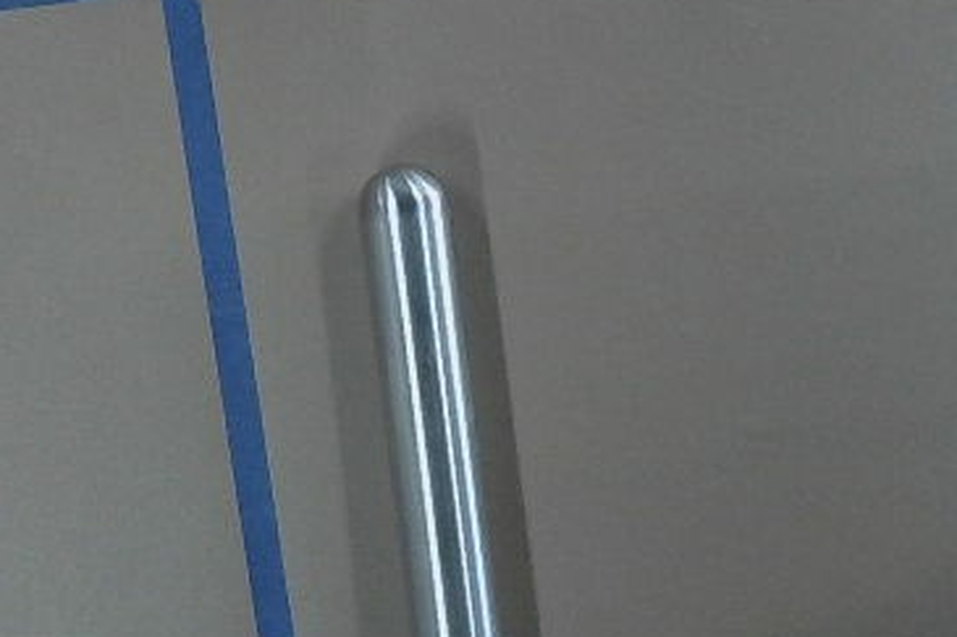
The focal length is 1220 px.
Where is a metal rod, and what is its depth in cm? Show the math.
Pixel: (407, 229)
Edges: (399, 490), (477, 480)
Size in the image = √((477 - 399)² + (490 - 480)²) = 79 px
Real size ≈ 2.1 cm
Depth = focal length × real size / size in the image = 1220 × 2.1 / 79 = 32.4 cm
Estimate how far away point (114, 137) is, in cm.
32.5
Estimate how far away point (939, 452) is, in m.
0.353
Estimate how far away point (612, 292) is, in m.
0.341
